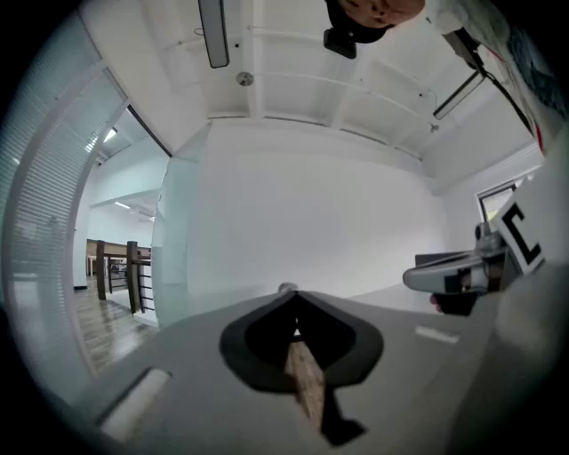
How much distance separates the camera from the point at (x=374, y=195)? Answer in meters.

1.70 metres

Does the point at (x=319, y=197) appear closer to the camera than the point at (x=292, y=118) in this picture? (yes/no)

yes

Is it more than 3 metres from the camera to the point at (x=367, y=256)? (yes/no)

no

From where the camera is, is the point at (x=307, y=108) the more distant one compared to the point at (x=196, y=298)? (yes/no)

yes

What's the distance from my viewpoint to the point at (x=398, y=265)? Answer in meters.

1.53 metres

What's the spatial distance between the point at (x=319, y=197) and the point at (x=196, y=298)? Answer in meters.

1.83 metres

